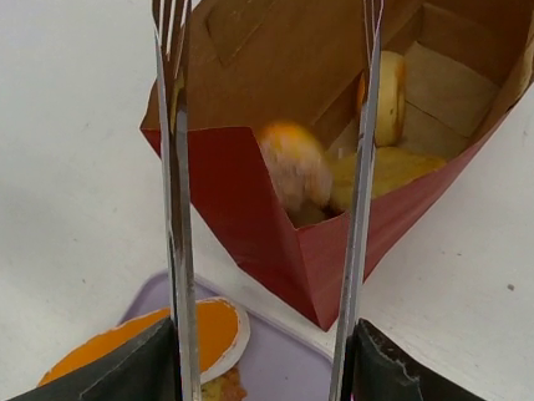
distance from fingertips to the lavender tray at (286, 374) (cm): 31.7
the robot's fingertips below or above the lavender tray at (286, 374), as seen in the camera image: above
